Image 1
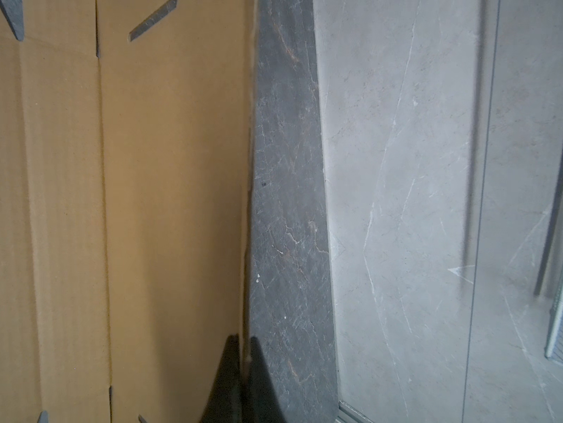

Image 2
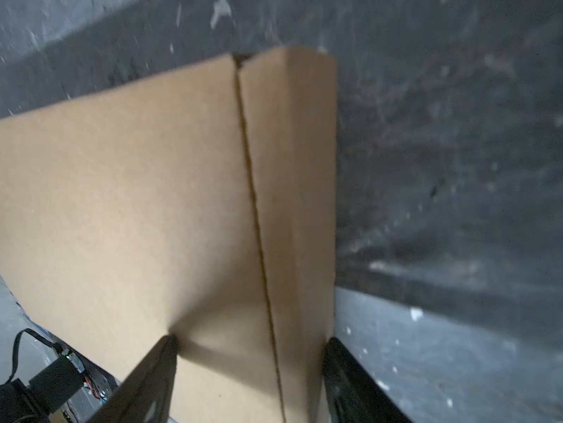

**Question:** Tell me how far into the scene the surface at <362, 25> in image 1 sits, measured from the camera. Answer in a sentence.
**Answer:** Seen from the camera, the surface at <362, 25> in image 1 lies at a depth of 41.2 cm.

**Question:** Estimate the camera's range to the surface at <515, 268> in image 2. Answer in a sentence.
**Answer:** Relative to the camera, the surface at <515, 268> in image 2 sits at a depth of 8.9 cm.

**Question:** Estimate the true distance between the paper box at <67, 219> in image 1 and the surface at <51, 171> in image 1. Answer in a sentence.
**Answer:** Going straight from the paper box at <67, 219> in image 1 to the surface at <51, 171> in image 1 covers 3.8 cm.

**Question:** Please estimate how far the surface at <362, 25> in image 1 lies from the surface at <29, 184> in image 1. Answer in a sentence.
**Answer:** Measured in 3D, the distance from the surface at <362, 25> in image 1 to the surface at <29, 184> in image 1 is 48.7 cm.

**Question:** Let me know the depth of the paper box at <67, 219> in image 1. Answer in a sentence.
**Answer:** From where the picture was taken, the paper box at <67, 219> in image 1 is about 16.8 cm away.

